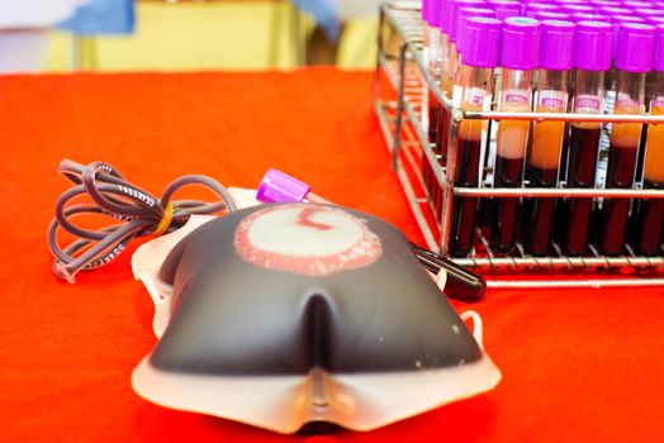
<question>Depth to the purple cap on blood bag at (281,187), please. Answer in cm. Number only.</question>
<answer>57.6</answer>
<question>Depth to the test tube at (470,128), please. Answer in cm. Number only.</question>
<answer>58.0</answer>
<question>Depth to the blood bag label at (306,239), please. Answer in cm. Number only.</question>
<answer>48.3</answer>
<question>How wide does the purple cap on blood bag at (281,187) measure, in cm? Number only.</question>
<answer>1.3</answer>
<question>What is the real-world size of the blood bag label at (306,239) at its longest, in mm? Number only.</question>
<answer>55</answer>
